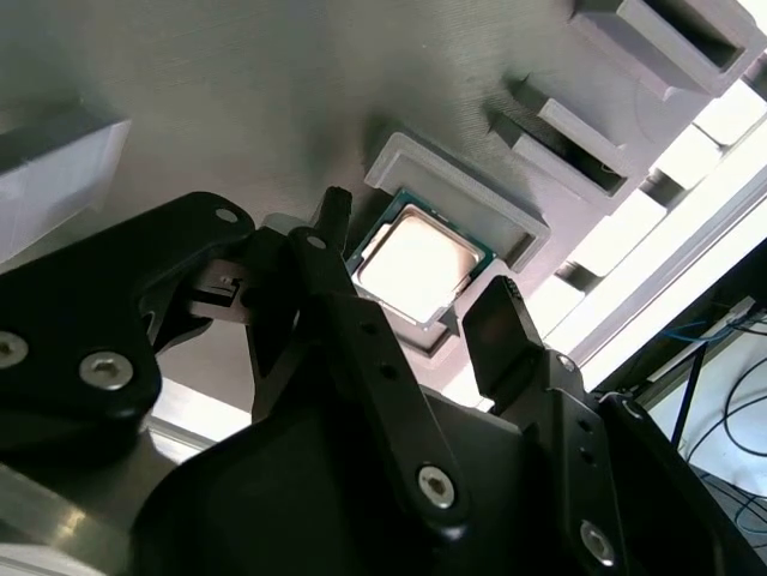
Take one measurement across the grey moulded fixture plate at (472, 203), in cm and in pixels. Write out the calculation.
Actual size ≈ 5.8 cm
Edge pixels: (378, 152), (540, 247)
Apparent size = √((540 - 378)² + (247 - 152)²) = 188 px
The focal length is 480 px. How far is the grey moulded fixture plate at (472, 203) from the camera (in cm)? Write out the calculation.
Depth = focal length · actual size / apparent size = 480 · 5.8 / 188 = 14.8 cm
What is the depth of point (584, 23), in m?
0.123
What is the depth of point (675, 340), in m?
1.085
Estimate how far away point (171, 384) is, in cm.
20.1
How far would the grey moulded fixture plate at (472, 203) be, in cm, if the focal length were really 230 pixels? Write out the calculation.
Depth = focal length · actual size / apparent size = 230 · 5.8 / 188 = 7.1 cm
